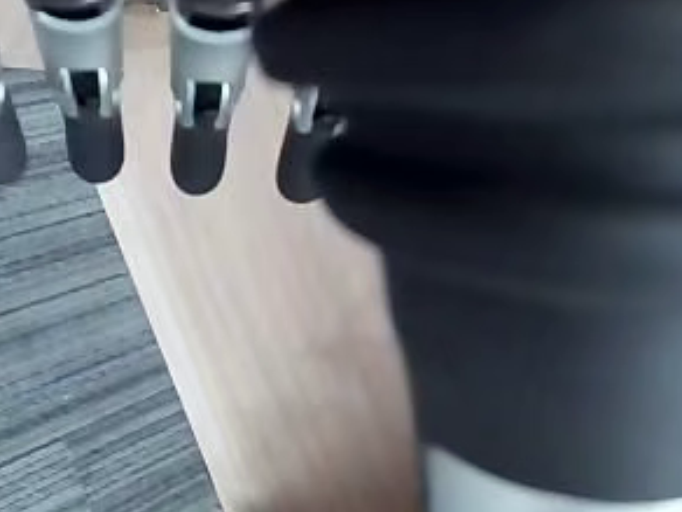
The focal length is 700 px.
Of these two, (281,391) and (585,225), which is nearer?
(585,225)

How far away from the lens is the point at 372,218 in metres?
0.064

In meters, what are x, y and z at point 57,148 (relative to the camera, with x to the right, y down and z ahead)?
(-0.257, -0.099, 0.615)

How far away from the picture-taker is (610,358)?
2.24 inches

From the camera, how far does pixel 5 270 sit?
0.558m

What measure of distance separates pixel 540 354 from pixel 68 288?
590 millimetres

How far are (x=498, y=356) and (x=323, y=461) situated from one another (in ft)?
2.008

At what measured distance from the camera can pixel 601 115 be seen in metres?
0.051

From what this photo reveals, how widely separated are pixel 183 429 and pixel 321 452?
0.129 meters

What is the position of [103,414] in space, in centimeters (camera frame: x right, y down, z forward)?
(-20.6, 13.9, 58.3)

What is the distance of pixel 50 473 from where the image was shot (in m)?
0.541

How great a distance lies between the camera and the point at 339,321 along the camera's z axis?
0.695m

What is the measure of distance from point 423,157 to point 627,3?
0.054ft

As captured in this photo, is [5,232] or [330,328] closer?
[5,232]

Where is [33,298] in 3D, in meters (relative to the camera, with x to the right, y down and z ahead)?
(-0.262, 0.035, 0.568)

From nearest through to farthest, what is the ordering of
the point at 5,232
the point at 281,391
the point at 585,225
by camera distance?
the point at 585,225 < the point at 5,232 < the point at 281,391

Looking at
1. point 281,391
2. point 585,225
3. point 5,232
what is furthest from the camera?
point 281,391

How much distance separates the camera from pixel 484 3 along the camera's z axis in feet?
0.164

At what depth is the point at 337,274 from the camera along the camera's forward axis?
70.7 centimetres

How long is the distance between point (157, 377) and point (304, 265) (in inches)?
6.99

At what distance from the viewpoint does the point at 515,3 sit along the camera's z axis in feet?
0.162

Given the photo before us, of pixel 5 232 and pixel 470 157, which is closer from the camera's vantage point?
pixel 470 157

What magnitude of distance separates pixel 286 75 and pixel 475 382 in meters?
0.032
